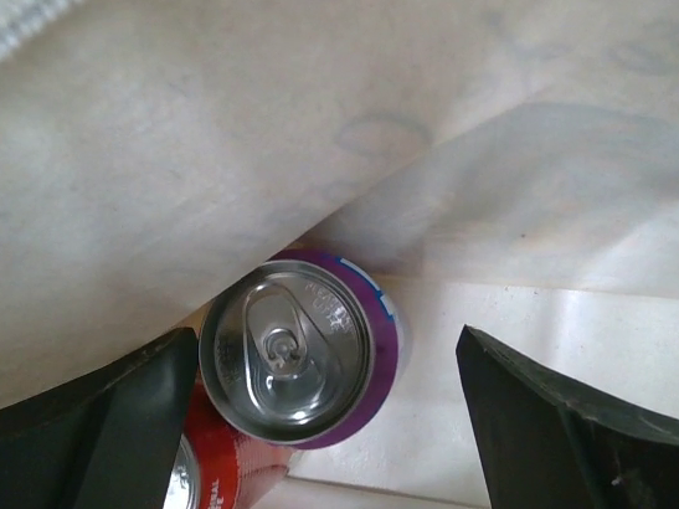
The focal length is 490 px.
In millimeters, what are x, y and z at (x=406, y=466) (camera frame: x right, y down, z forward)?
(32, 102, 231)

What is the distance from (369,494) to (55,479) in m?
0.194

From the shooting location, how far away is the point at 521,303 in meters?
0.231

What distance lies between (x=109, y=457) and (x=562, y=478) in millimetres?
81

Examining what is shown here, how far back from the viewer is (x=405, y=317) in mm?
241

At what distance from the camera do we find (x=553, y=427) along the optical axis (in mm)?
83

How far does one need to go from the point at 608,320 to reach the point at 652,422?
16.8 cm

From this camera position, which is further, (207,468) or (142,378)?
(207,468)

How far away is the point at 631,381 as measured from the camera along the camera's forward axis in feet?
0.713

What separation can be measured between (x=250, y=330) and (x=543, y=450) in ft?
0.339

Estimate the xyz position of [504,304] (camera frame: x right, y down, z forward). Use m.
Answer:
(0.079, 0.024, 0.233)

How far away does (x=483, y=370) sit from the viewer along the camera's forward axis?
0.398 ft

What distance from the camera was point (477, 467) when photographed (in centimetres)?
22.5

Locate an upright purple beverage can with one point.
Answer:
(297,351)

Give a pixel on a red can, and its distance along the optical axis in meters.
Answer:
(197, 500), 0.147 meters

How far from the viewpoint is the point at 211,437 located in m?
0.156

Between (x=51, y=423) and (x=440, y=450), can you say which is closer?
(x=51, y=423)

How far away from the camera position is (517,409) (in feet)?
0.325

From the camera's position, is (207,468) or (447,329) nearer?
(207,468)
